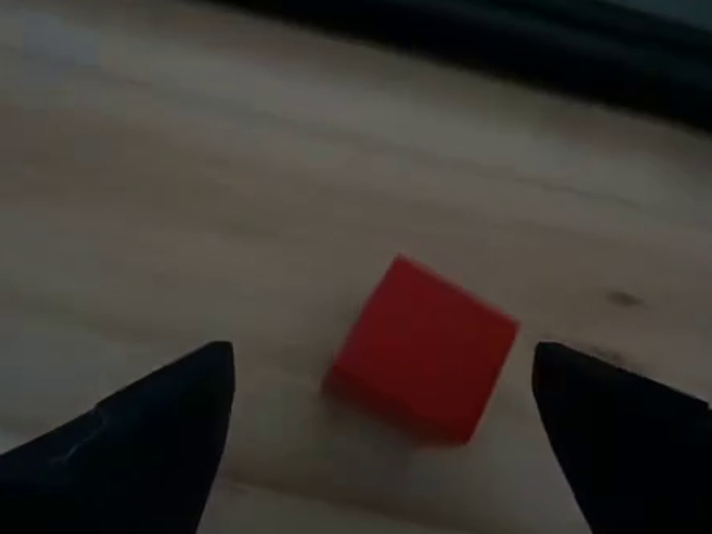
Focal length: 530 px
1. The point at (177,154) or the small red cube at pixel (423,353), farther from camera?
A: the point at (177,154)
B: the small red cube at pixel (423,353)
A
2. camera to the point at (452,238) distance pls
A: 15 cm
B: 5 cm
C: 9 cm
A
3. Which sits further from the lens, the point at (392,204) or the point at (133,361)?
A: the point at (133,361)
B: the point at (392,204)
B
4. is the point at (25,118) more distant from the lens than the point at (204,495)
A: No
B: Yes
B
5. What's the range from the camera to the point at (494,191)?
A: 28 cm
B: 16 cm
B
